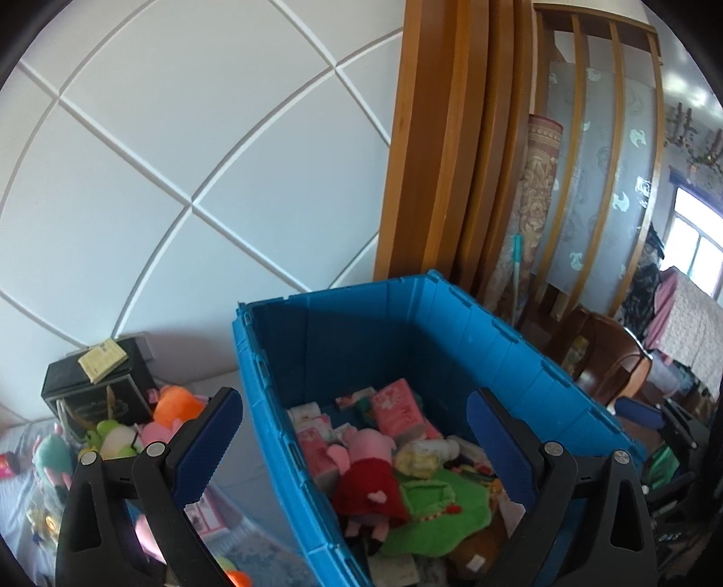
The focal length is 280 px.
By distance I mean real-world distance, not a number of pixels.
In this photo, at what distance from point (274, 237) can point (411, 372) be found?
459mm

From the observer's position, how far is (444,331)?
562 mm

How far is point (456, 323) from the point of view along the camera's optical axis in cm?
53.2

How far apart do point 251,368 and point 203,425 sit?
0.254 metres

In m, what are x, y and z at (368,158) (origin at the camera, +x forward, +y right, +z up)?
(0.620, 0.028, 0.373)

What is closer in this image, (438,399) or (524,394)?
(524,394)

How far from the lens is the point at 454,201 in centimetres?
63.4

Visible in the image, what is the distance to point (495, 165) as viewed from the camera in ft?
2.127

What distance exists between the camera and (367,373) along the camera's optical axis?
2.108 feet

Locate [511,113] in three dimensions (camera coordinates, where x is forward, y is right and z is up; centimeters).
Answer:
(59.7, 47.4, 59.9)

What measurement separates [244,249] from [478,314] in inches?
19.80

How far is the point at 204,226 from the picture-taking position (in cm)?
49.4

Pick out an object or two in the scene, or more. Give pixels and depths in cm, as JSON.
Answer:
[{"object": "blue plastic crate", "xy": [407, 316], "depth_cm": 61.9}]

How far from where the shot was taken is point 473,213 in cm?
71.9

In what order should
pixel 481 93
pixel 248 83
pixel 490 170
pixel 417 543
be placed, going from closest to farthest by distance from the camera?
pixel 417 543 → pixel 248 83 → pixel 481 93 → pixel 490 170

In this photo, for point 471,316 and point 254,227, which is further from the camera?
point 254,227

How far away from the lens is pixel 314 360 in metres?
0.551

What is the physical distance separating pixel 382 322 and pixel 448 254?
29.6 centimetres
